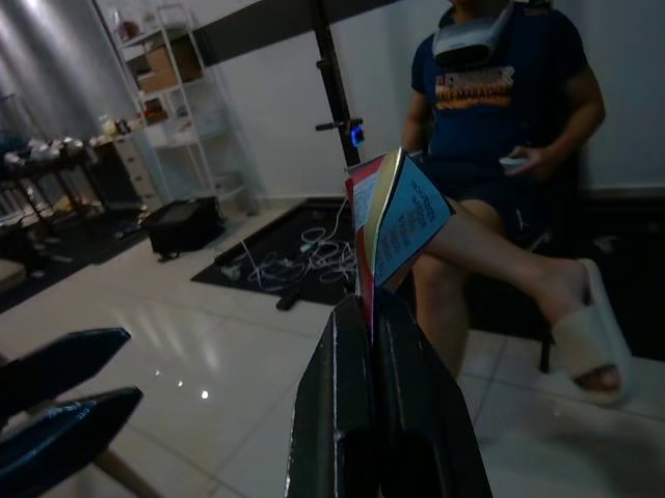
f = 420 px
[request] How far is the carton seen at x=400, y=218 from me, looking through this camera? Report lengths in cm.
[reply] 11.3cm
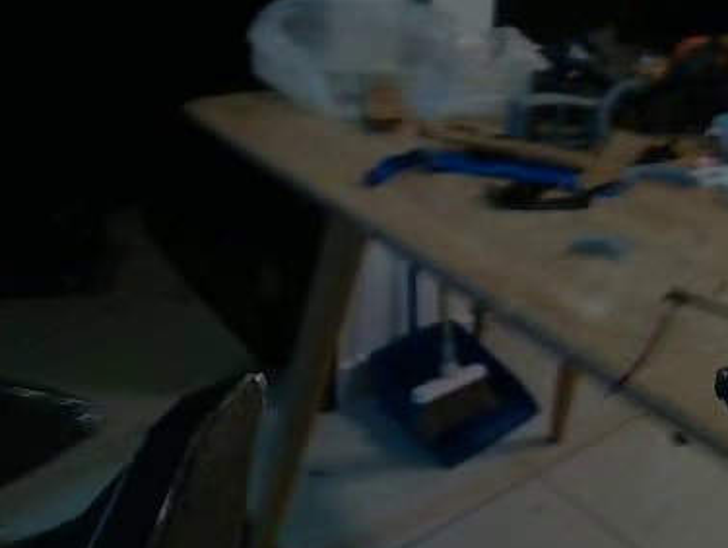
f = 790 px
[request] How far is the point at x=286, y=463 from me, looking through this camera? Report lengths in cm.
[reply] 91.0cm
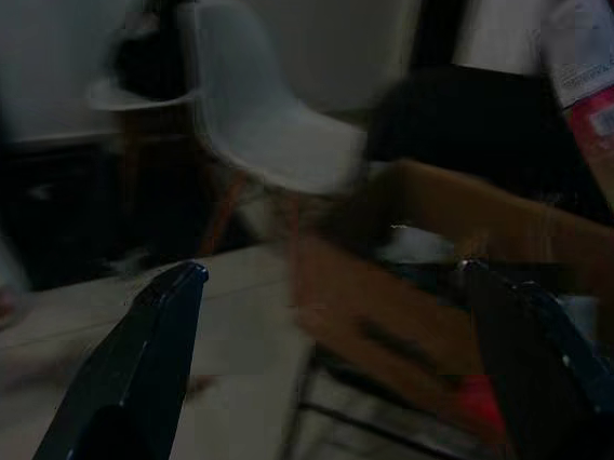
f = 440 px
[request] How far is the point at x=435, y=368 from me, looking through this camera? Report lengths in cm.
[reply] 53.8cm
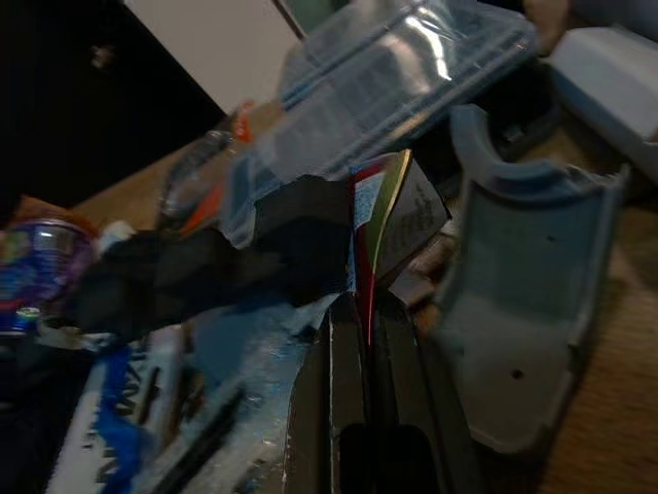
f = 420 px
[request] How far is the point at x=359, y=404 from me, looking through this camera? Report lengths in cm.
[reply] 6.7cm
